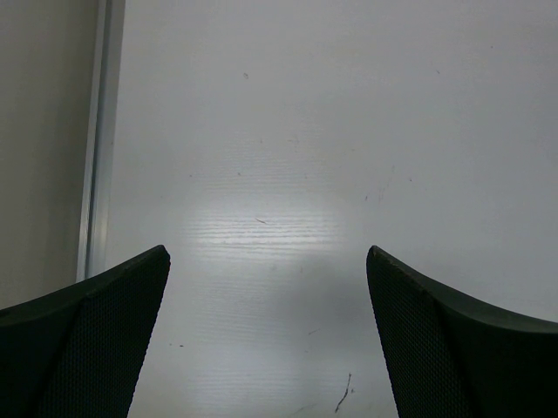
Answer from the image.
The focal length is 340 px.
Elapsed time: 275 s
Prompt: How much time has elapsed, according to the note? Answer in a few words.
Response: 275 s

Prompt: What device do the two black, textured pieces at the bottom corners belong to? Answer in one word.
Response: Gripper

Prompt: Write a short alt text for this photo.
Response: Black gripper fingers over a scuffed pale surface

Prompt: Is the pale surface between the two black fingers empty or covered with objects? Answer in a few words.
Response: Empty, with a few marks

Prompt: What's the horizontal offset of the metal rail @ [96, 174] from the tool tip in this view in millimetres? Answer in a sentence.
Response: It comes to 209 mm to the left.

